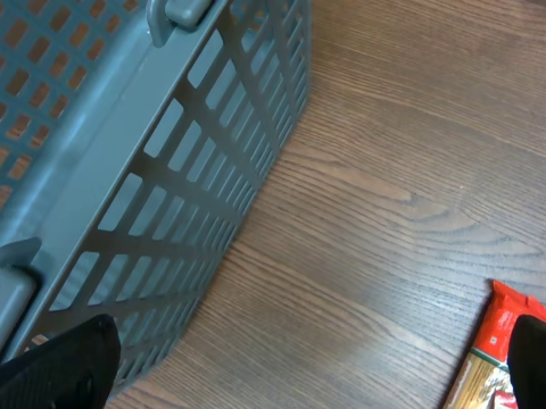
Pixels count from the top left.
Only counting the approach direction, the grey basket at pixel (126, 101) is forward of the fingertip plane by 5 centimetres.
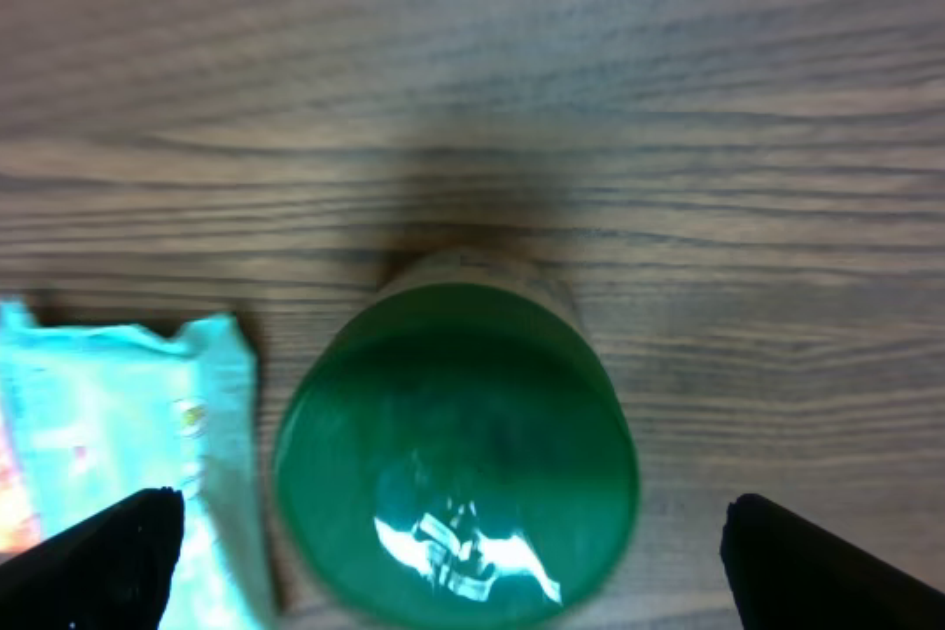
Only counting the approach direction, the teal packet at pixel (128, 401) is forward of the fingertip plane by 7 centimetres.
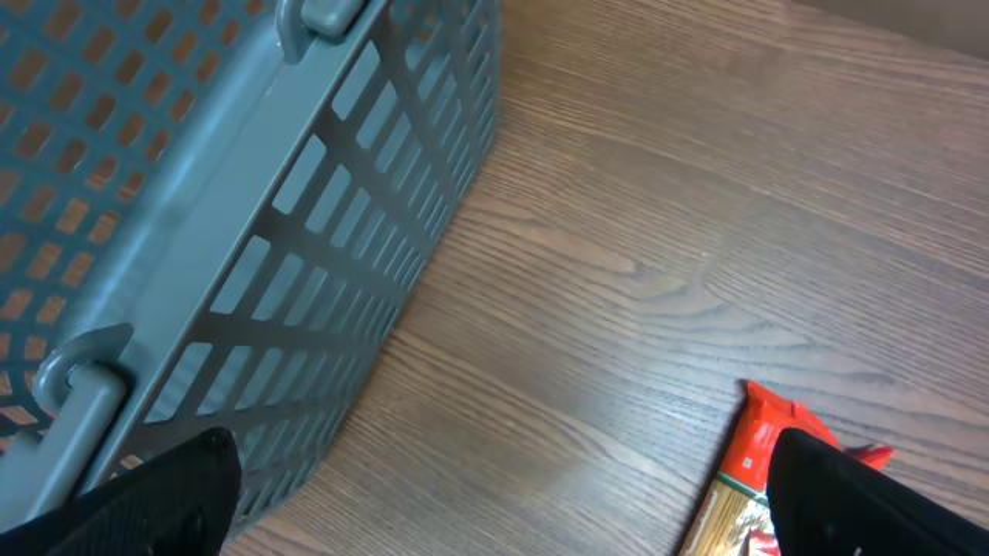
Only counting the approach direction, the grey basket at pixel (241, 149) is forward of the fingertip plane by 5 centimetres.
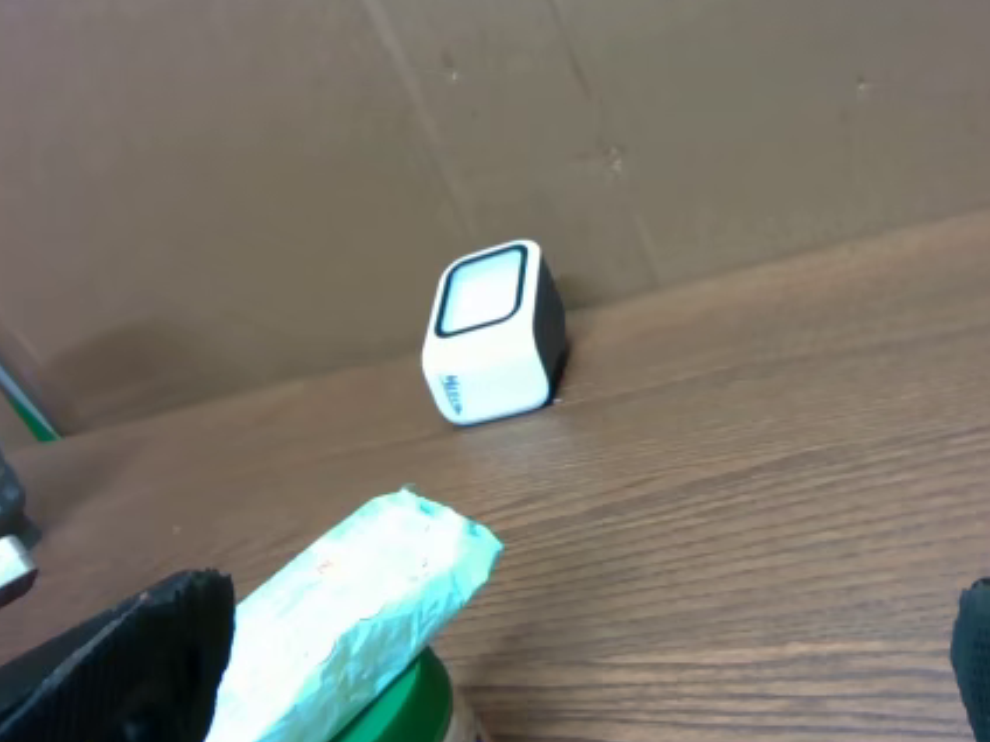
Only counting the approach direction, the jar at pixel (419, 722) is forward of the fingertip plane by 9 centimetres.
